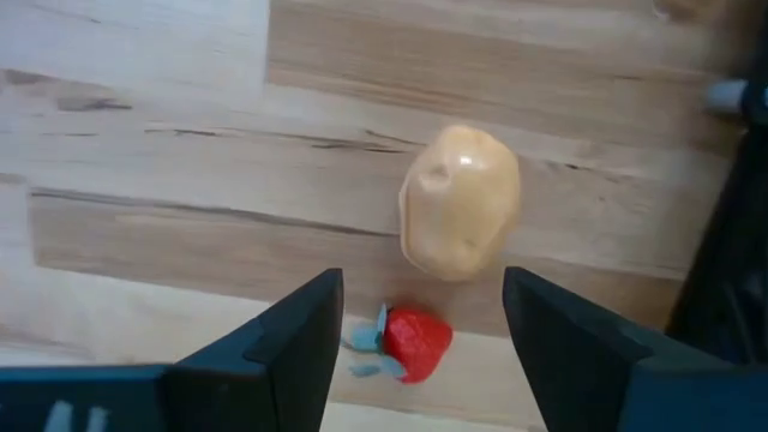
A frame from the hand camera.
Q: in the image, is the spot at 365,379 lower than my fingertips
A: yes
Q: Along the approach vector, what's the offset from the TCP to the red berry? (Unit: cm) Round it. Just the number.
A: 4
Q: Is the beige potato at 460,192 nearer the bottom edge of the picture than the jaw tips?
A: no
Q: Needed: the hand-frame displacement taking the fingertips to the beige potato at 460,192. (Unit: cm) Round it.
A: 1 right, 2 up, 4 forward
